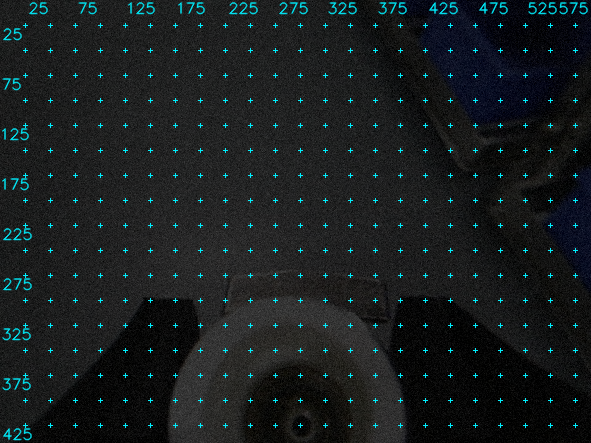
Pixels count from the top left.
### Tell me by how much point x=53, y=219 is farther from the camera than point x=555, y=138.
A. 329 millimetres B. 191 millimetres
A.

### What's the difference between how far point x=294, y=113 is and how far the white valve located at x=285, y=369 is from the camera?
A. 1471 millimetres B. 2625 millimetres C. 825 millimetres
A.

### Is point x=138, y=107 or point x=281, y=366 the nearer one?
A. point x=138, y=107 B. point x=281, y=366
B.

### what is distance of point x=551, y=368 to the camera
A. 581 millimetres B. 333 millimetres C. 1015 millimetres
C.

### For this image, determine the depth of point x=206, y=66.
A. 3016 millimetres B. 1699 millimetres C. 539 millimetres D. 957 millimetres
B.

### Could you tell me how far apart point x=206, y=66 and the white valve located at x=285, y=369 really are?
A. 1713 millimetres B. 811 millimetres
A.

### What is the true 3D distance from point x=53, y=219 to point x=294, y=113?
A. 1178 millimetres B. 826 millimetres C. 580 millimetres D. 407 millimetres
B.

